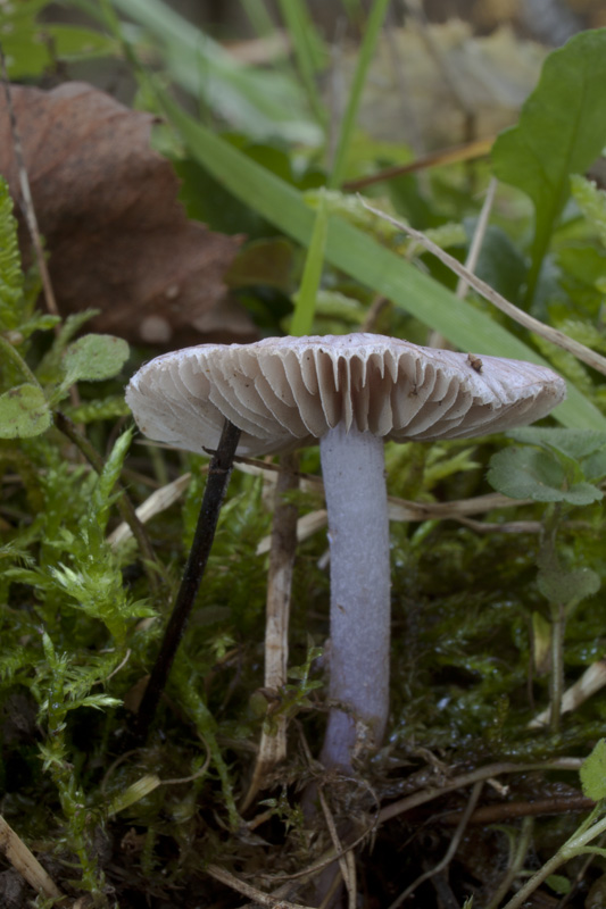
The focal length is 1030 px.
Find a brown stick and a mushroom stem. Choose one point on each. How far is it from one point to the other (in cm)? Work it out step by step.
Brown stick: pixel (279, 620), depth ~ 7.6 cm
Mushroom stem: pixel (357, 593), depth ~ 7.4 cm
Gap across the image ~ 0.6 cm
Depth gap = 7.6 - 7.4 = 0.2 cm
Distance = sqrt(gap across the image**2 + depth gap**2) = sqrt(0.6**2 + 0.2**2) = 0.6 cm
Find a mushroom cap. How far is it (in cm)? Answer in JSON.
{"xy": [334, 392], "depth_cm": 6.9}
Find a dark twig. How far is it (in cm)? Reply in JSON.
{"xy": [189, 576], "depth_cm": 6.8}
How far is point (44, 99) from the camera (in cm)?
9.5
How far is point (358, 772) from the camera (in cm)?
7.2
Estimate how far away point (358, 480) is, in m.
0.074
